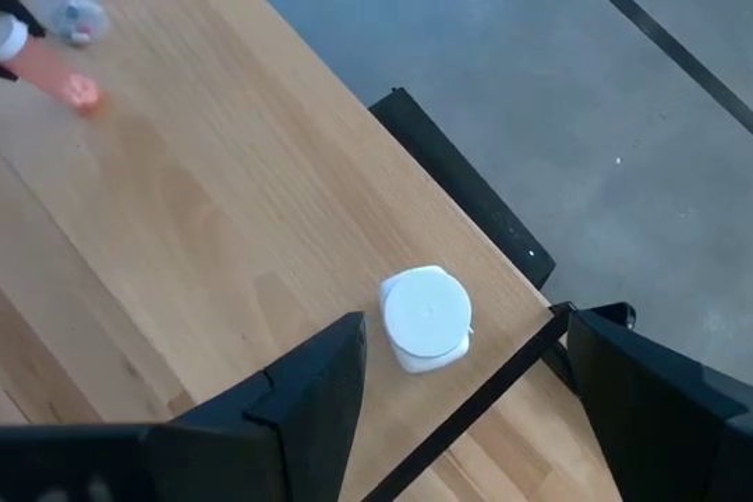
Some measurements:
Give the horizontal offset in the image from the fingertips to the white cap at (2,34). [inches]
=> left by 9.2 inches
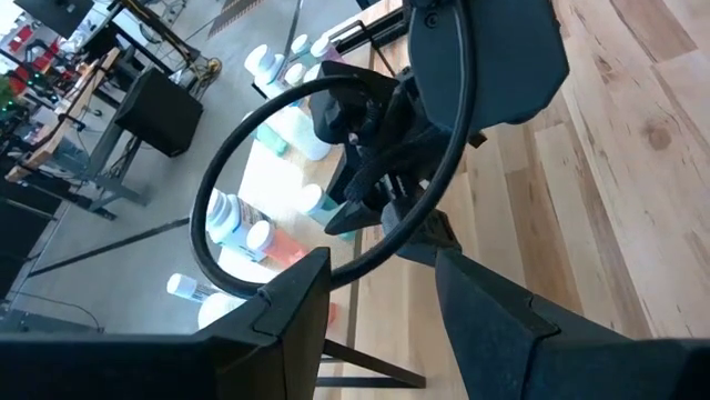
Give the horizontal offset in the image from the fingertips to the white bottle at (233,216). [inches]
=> left by 5.1 inches
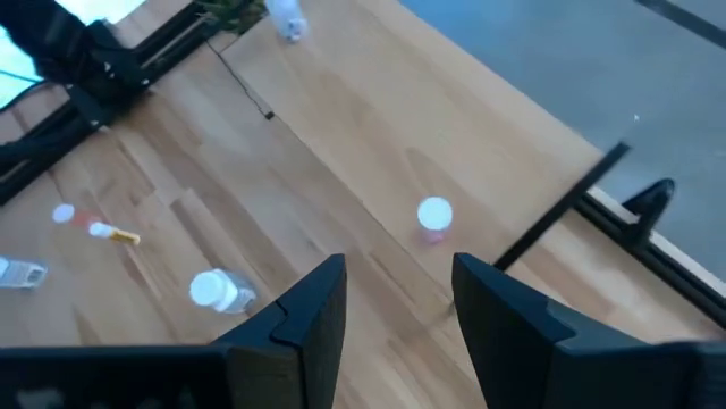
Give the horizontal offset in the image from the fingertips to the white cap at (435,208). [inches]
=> right by 1.5 inches
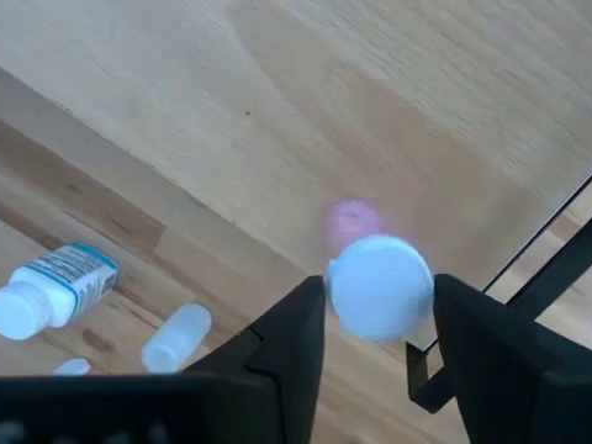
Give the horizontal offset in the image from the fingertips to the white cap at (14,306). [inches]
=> left by 9.6 inches
